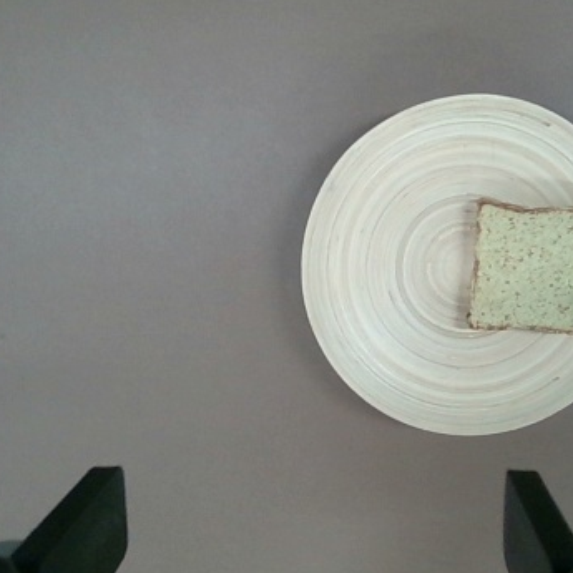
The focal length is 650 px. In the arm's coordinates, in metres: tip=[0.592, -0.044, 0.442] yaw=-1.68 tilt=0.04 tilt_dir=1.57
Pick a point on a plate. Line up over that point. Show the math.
Plate: at (389, 244)
Where the gripper would land: (361, 289)
Gap right in the image: about 0.026 m
Gap up in the image: about 0.040 m
Image right, in the arm's axes = (cos(yaw), sin(yaw)) = (cos(-1.68), sin(-1.68)) = (-0.109, -0.994)
Image up, in the arm's axes = (-sin(yaw), cos(yaw)) = (0.994, -0.109)
Move = gap right * image right + gap up * image up = 0.026 * (-0.109, -0.994) + 0.040 * (0.994, -0.109) = (0.037, -0.030) m
Goal = tip + move = (0.592, -0.044) + (0.037, -0.030) = (0.629, -0.074) m
Length of the move = sqrt(0.037^2 + (-0.030)^2) = 0.048 m
Lined up before the move (within 0.02 m)? 0.048 >= 0.02, so no
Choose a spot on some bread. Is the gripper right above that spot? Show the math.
Bread: at (558, 269)
Where the gripper would land: (361, 289)
Gap right in the image: about 0.173 m
Gap up in the image: about 0.018 m
Image right, in the arm's axes = (cos(yaw), sin(yaw)) = (cos(-1.68), sin(-1.68)) = (-0.109, -0.994)
Image up, in the arm's axes = (-sin(yaw), cos(yaw)) = (0.994, -0.109)
Move = gap right * image right + gap up * image up = 0.173 * (-0.109, -0.994) + 0.018 * (0.994, -0.109) = (-0.001, -0.174) m
Goal = tip + move = (0.592, -0.044) + (-0.001, -0.174) = (0.591, -0.218) m
Length of the move = sqrt((-0.001)^2 + (-0.174)^2) = 0.174 m
Lined up (within 0.02 m)? 0.174 >= 0.02, so no
